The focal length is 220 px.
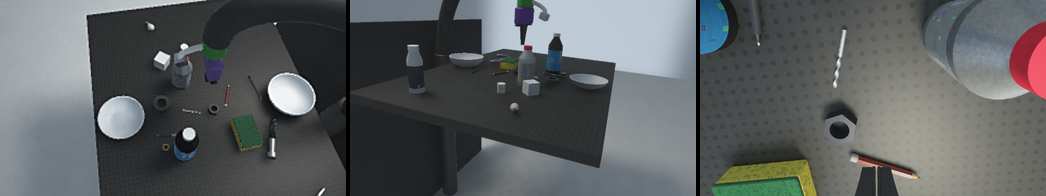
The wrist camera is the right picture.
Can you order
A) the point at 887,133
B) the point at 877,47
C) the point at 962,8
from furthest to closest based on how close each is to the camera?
the point at 887,133 → the point at 877,47 → the point at 962,8

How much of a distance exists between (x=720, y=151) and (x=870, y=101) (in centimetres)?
19.2

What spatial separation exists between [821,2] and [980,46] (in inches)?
6.09

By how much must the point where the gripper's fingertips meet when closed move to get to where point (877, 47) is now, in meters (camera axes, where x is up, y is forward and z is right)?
(0.089, 0.105, 0.003)

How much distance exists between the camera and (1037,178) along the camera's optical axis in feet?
0.872

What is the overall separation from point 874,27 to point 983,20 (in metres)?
0.120

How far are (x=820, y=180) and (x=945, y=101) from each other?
0.579ft

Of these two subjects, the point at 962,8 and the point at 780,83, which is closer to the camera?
the point at 962,8

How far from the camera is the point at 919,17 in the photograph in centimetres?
21.0

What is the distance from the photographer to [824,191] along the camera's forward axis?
0.283 m

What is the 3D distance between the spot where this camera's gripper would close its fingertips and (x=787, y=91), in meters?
0.162

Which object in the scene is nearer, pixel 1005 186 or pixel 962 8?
pixel 962 8

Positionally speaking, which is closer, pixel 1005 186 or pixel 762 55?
pixel 762 55

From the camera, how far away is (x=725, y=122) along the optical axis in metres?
0.254

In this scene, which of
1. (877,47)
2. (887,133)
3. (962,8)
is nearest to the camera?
(962,8)

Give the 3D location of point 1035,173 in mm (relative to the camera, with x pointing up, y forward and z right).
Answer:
(-88, 263, 191)

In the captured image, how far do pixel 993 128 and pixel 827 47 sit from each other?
0.649 feet

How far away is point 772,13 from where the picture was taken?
0.698ft

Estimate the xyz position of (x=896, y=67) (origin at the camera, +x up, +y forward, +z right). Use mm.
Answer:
(31, 226, 23)

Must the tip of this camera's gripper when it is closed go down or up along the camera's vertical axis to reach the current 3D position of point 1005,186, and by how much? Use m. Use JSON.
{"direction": "down", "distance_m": 0.068}

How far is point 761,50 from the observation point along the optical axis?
22.5 centimetres

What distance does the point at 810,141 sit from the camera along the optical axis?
10.20 inches

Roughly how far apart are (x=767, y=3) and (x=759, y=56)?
0.173 feet

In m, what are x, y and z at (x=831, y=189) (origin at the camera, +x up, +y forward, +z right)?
(-0.115, 0.282, -0.053)

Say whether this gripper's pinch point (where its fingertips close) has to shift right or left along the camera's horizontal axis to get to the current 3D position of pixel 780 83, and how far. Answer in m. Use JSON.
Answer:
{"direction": "left", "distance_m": 0.099}

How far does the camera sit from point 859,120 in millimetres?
248

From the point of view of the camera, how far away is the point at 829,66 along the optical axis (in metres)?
0.228
